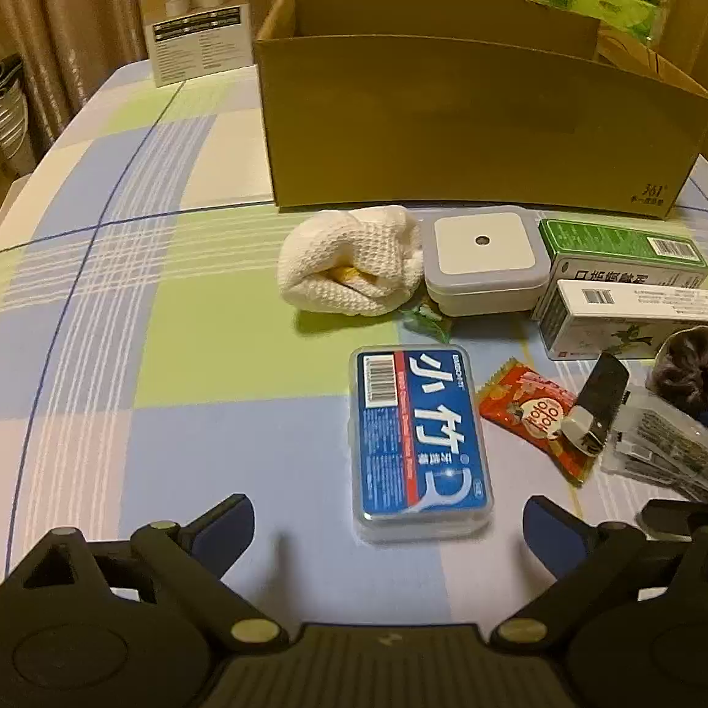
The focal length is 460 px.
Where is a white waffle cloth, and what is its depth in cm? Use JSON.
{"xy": [345, 261], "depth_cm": 22.8}
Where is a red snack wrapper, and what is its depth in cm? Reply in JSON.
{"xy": [519, 399], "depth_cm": 22.0}
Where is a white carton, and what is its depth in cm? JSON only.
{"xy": [587, 319], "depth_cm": 22.1}
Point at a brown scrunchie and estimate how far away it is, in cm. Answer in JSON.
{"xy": [696, 374], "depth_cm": 21.3}
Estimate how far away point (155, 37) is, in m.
0.368
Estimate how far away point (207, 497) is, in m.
0.195
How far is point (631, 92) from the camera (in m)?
0.229
